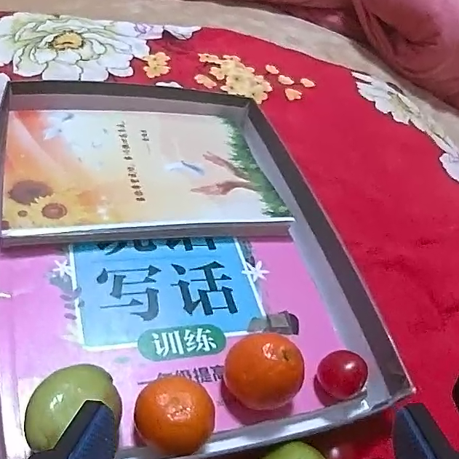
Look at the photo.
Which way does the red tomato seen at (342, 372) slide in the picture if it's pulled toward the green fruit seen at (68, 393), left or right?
left

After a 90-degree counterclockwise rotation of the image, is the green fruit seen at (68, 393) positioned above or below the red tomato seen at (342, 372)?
below

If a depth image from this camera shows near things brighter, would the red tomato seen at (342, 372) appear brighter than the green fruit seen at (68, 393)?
no

